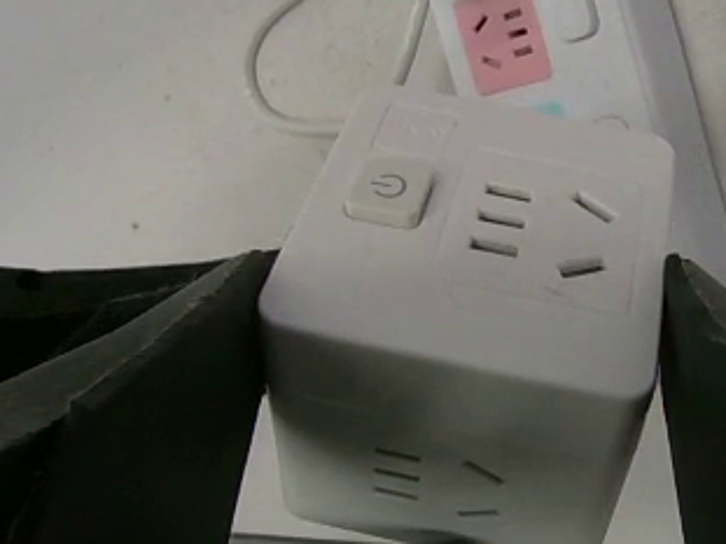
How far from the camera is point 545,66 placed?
289mm

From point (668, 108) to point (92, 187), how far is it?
0.439 meters

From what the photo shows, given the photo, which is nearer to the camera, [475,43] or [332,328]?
[332,328]

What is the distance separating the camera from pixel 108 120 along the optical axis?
57.4 centimetres

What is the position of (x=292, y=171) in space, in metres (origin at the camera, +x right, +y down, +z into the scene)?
(-0.033, -0.050, 0.457)

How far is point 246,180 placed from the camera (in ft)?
1.601

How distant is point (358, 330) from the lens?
13.3cm

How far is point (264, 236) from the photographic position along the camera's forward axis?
0.493m

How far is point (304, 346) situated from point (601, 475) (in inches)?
1.93

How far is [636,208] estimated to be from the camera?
14.7cm

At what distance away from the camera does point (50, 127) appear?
63.4 cm

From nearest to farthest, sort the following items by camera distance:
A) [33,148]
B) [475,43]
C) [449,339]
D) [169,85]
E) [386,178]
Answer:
[449,339], [386,178], [475,43], [169,85], [33,148]

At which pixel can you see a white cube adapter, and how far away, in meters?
(468,307), 0.135 meters

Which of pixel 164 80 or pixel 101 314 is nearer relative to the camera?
pixel 101 314

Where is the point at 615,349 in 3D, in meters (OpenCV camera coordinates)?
(0.036, 0.011, 0.129)

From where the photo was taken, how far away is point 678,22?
10.99 inches

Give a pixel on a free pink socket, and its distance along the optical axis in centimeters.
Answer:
(505, 38), 29.6 centimeters

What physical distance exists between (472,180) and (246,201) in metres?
0.352

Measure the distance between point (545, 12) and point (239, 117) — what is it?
22.7cm
